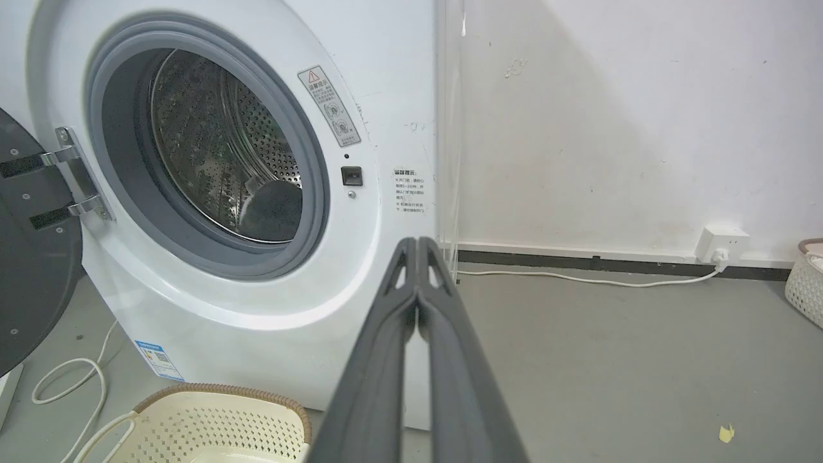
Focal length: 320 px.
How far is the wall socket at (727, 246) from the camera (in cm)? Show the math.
True size ~ 11.3 cm
Endpoints: (698, 243), (746, 248)
Size in pixels = sqrt((746 - 698)**2 + (248 - 243)**2) = 48 px
Depth = focal length * true size / size in pixels = 320 * 11.3 / 48 = 75.3 cm
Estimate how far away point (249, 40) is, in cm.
30.0
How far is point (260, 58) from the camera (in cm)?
30.9
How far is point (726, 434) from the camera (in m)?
0.508
